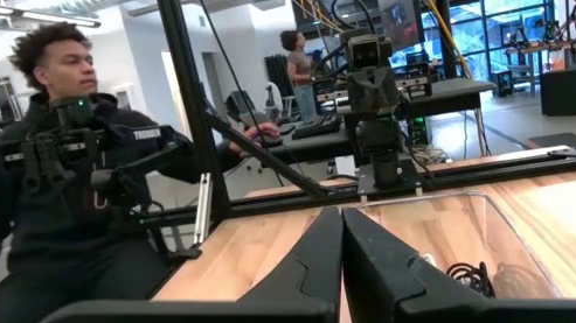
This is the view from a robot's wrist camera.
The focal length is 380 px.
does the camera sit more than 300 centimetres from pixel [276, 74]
yes
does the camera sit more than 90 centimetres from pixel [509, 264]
no
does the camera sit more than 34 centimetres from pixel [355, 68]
yes
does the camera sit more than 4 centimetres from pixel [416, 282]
yes
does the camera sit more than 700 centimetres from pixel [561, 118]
no
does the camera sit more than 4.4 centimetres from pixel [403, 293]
yes
